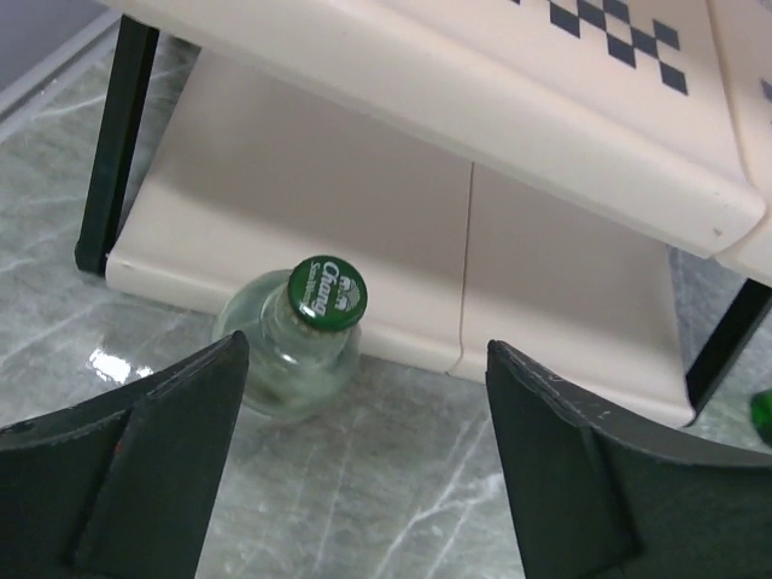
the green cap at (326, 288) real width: 0.026 m
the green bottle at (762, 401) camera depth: 0.471 m
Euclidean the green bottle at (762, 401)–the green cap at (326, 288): 0.523 m
